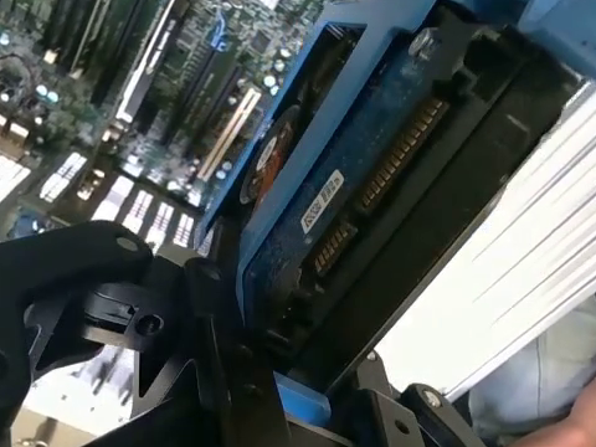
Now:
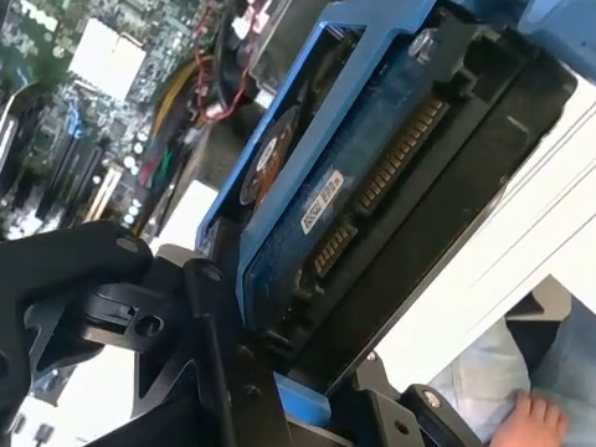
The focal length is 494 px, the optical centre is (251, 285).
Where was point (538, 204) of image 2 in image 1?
out of view
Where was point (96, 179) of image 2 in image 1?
[231, 101]
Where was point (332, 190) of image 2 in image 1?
moved
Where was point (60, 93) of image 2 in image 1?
[201, 1]
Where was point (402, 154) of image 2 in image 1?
moved
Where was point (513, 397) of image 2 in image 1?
out of view
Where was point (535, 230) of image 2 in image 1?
out of view
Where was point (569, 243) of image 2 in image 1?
out of view
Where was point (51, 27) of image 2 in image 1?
out of view
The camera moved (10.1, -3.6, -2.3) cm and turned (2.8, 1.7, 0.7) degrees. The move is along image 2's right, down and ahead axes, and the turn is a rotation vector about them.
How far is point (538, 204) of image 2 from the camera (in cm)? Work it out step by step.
Same point in image 1: out of view, so can't triangulate
Depth by eye ≈ 44.4 cm
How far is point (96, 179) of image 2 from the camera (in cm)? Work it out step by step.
Same point in image 1: (231, 101)
Lens distortion: small
Corrected for the turn = (231, 101) rotated by (-2.8, -1.7, -0.7) degrees = (215, 128)
Disparity in x = 215 − 96 = 119 px
Pixels from centre = 215 − 251 = -36 px
Depth = (focal length × move right − pixels from centre × move ahead) / disparity = (494 × 10.1 − (-36) × (-2.3)) / 119 = (4989.4 − 82.8) / 119 = 4906.6 / 119 = 41.2 cm
